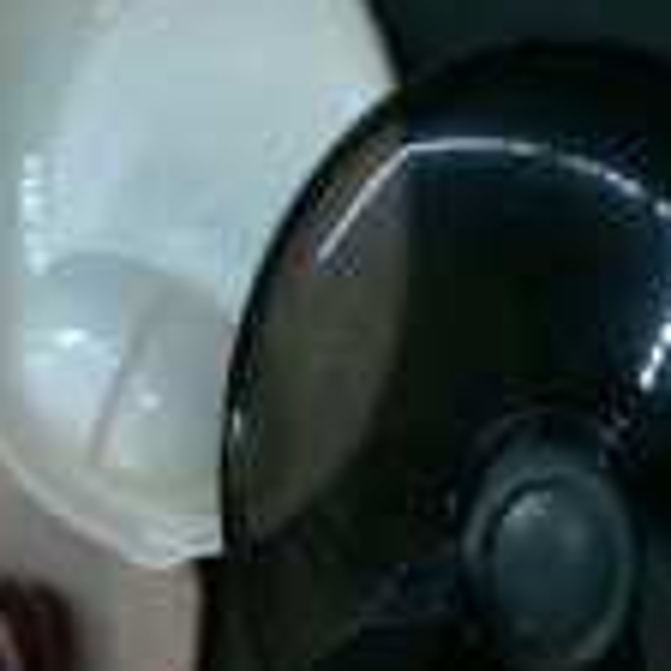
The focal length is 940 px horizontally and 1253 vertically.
- For the spot at (74, 668) and the pot lid located at (644, 272), whose distance to the camera is larger? Answer in JSON.
- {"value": "spot at (74, 668)"}
- Please tell me the depth of the spot at (176, 452) as seen from the camera. Give it in cm. Roughly is fine. Answer in JSON.
- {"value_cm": 27}
- Of the grey knob located at (536, 542) and the pan located at (98, 62), which has the smaller depth? Answer in JSON.
- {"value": "grey knob"}
- Roughly how much farther back than the spot at (488, 284) is the spot at (14, 554), in cm? Roughly is fine. Answer in JSON.
- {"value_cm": 18}
- Please report the distance between the lens and the spot at (134, 662). Give it in cm. Roughly is fine. Answer in JSON.
- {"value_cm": 31}
